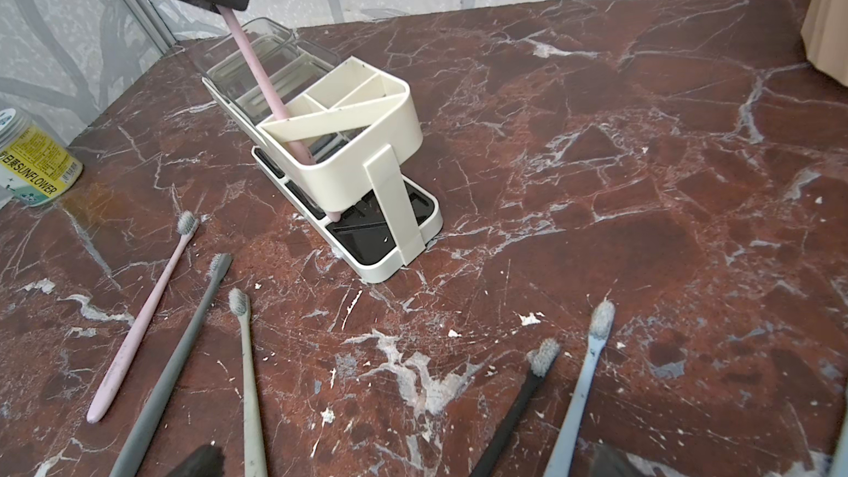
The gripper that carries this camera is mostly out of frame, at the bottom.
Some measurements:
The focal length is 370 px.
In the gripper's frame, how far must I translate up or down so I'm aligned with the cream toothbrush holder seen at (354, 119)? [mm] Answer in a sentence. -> Shift 54 millimetres up.
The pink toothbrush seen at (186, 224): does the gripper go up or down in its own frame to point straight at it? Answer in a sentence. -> Go down.
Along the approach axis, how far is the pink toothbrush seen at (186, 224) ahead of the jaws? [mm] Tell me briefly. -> Estimated 275 millimetres.
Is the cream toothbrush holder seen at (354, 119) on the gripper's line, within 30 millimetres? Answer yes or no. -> No.
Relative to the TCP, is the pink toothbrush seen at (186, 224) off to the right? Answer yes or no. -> No.
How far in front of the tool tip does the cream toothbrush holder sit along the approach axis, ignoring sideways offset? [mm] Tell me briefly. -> 171 millimetres ahead.
